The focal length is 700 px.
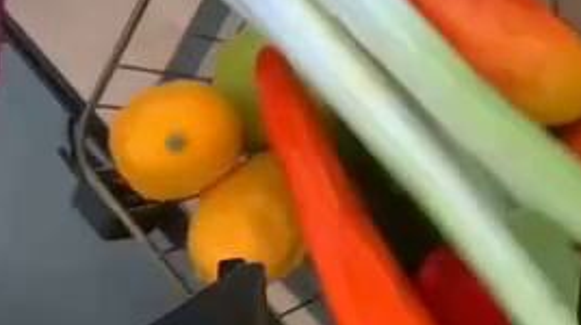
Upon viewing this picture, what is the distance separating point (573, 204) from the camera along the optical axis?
0.692 ft

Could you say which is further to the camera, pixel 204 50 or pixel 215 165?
pixel 204 50

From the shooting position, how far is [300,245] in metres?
0.32

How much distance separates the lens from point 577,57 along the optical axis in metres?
0.27

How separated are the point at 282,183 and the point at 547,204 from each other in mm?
131

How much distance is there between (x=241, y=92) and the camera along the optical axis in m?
0.33

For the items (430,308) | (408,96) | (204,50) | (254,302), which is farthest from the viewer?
(204,50)

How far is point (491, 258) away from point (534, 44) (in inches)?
3.47

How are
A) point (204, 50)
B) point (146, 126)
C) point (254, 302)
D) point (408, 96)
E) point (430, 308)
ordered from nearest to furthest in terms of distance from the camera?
point (254, 302), point (408, 96), point (430, 308), point (146, 126), point (204, 50)

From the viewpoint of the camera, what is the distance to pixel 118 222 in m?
0.48

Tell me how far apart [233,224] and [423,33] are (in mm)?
125

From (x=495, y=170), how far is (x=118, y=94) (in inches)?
14.75

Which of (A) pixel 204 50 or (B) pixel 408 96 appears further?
(A) pixel 204 50

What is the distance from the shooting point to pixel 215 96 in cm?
30.9

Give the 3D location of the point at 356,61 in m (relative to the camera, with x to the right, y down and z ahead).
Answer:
(0.024, -0.036, 0.251)

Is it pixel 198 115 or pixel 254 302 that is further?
pixel 198 115

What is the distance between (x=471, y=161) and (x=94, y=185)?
307mm

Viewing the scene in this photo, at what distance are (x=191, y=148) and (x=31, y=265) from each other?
1834 millimetres

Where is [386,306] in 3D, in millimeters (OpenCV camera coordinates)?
(37, 55, 263)

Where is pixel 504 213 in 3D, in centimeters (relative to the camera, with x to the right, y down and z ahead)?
(7.7, 1.8, 24.5)

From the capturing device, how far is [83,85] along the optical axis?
0.56 metres

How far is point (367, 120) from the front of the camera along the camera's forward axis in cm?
25.0

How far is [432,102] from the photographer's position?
236mm
